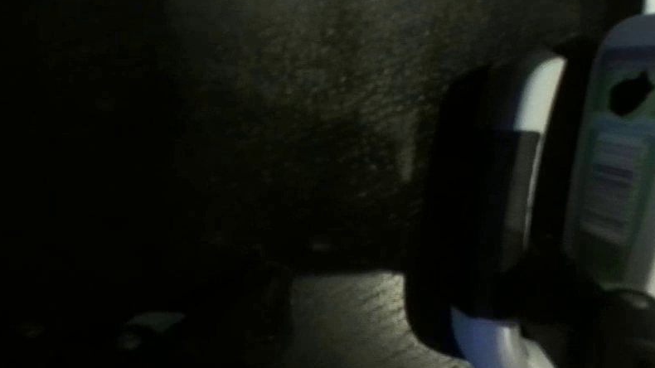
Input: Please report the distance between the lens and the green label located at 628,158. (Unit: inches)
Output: 5.9
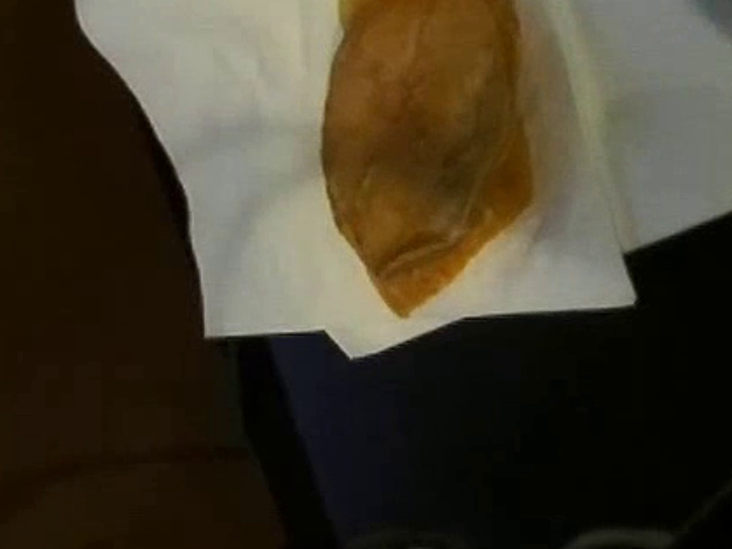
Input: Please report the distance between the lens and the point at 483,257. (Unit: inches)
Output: 13.6
